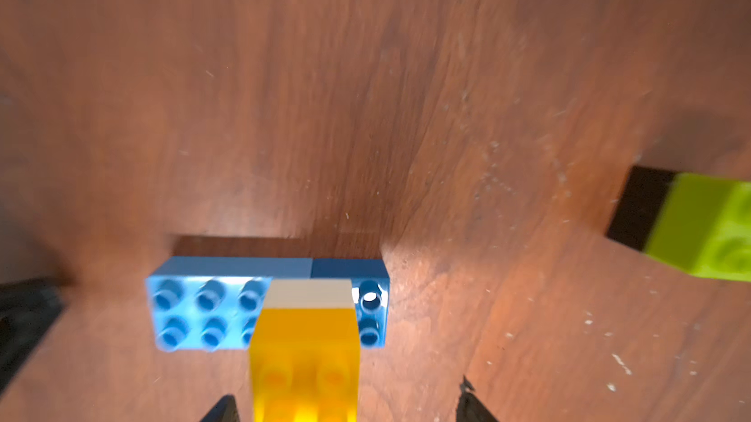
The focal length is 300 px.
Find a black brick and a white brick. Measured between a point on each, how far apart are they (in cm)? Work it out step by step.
Black brick: pixel (641, 208), depth ≈ 12.7 cm
White brick: pixel (312, 294), depth ≈ 11.1 cm
Difference across the image ≈ 13.9 cm
Depth difference = 12.7 - 11.1 = 1.6 cm
Distance = sqrt(difference across the image^2 + depth difference^2) = sqrt(13.9^2 + 1.6^2) = 14.0 cm
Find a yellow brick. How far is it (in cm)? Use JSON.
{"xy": [307, 349], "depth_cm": 8.7}
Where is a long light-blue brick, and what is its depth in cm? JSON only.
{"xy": [207, 312], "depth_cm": 11.9}
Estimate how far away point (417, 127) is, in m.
0.121
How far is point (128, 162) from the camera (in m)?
0.117
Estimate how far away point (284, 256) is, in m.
0.135
